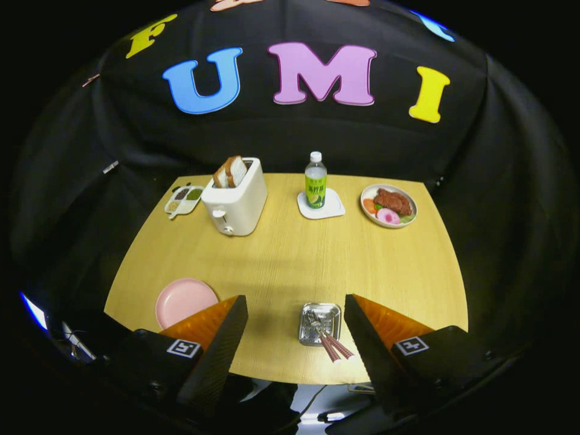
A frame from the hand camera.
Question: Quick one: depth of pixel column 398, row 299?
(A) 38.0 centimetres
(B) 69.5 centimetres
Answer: (A) 38.0 centimetres

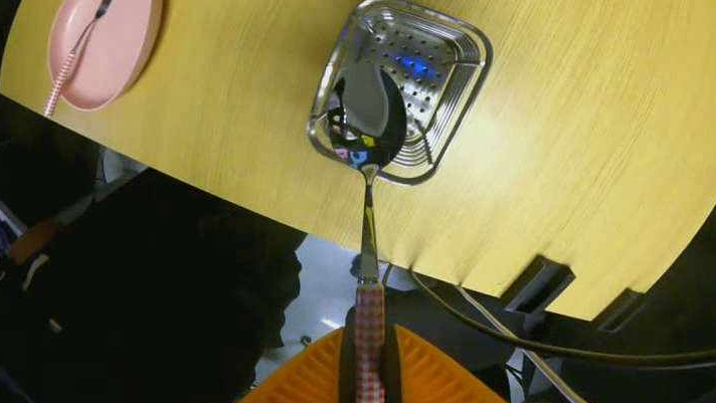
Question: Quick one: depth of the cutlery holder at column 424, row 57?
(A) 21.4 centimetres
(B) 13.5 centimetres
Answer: (A) 21.4 centimetres

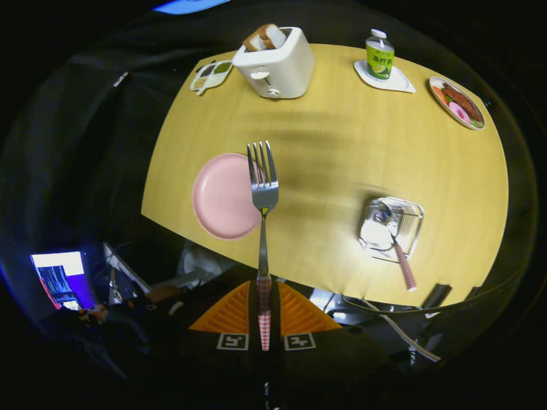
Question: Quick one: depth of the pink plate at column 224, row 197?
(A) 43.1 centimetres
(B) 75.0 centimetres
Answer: (A) 43.1 centimetres

